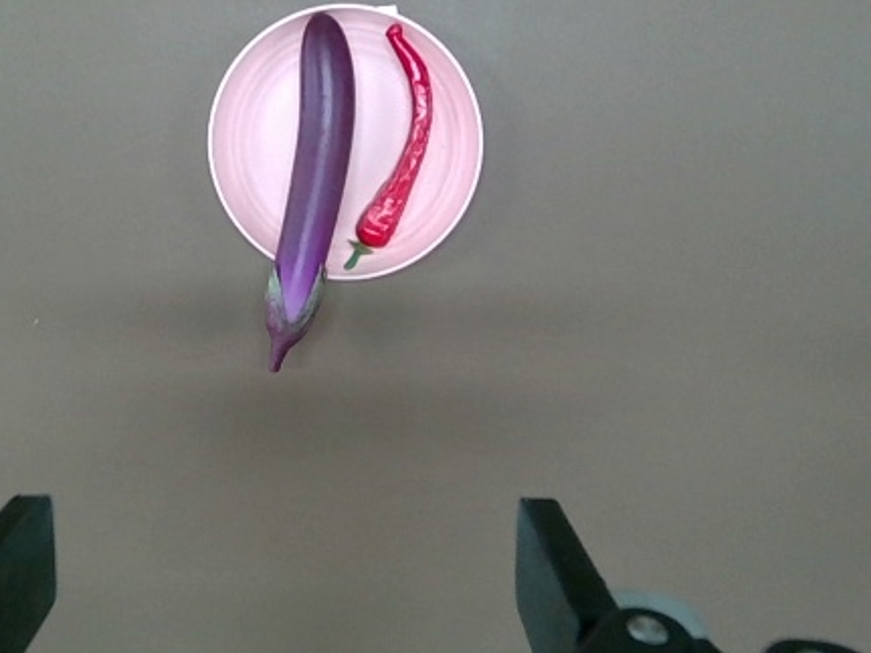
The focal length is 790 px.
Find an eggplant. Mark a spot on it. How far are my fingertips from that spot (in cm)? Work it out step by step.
Where the fingertips would meet: at (288, 515), depth ≈ 16.4 cm
Eggplant: at (324, 138), depth ≈ 53.4 cm
Forward = object depth - fingertip depth = 53.4 - 16.4 = 37.0 cm
Right of the fingertips ≈ 0.1 cm
Down from the fingertips ≈ -11.7 cm
Straight-line distance = √(forward² + right² + down²) = √(37.0² + 0.1² + (-11.7)²) = 38.8 cm
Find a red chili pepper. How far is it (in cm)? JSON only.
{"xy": [378, 221], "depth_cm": 57.3}
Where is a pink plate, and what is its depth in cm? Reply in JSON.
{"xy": [257, 100], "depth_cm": 57.6}
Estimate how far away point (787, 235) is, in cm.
58.0
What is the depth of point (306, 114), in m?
0.54
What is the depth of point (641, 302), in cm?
59.0
